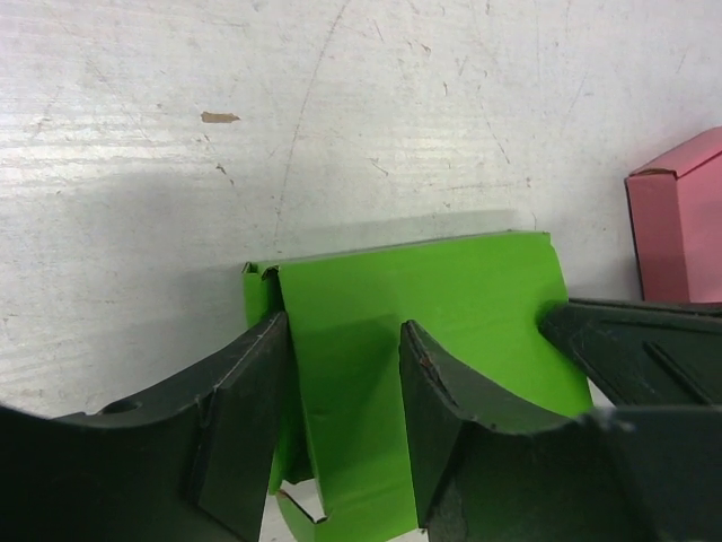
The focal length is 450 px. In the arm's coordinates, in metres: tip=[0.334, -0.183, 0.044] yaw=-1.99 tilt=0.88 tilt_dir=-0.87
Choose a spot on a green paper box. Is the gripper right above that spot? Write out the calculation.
Green paper box: at (477, 293)
Where the gripper would land: (343, 327)
Error right in the image ≈ 0.055 m
Error up in the image ≈ 0.008 m
Image right, in the arm's axes = (cos(yaw), sin(yaw)) = (cos(-1.99), sin(-1.99)) = (-0.407, -0.913)
Image up, in the arm's axes = (-sin(yaw), cos(yaw)) = (0.913, -0.407)
Move = error right * image right + error up * image up = 0.055 * (-0.407, -0.913) + 0.008 * (0.913, -0.407) = (-0.015, -0.053) m
Goal = tip + move = (0.334, -0.183) + (-0.015, -0.053) = (0.319, -0.236) m
Distance to move = sqrt((-0.015)^2 + (-0.053)^2) = 0.055 m
Lined up (within 0.02 m)? 0.055 >= 0.02, so no
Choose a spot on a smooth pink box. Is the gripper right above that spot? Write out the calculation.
Smooth pink box: at (672, 192)
Where the gripper would land: (343, 327)
Error right in the image ≈ 0.190 m
Error up in the image ≈ 0.051 m
Image right, in the arm's axes = (cos(yaw), sin(yaw)) = (cos(-1.99), sin(-1.99)) = (-0.407, -0.913)
Image up, in the arm's axes = (-sin(yaw), cos(yaw)) = (0.913, -0.407)
Move = error right * image right + error up * image up = 0.190 * (-0.407, -0.913) + 0.051 * (0.913, -0.407) = (-0.031, -0.194) m
Goal = tip + move = (0.334, -0.183) + (-0.031, -0.194) = (0.303, -0.377) m
Distance to move = sqrt((-0.031)^2 + (-0.194)^2) = 0.196 m
Lined up (within 0.02 m)? 0.196 >= 0.02, so no
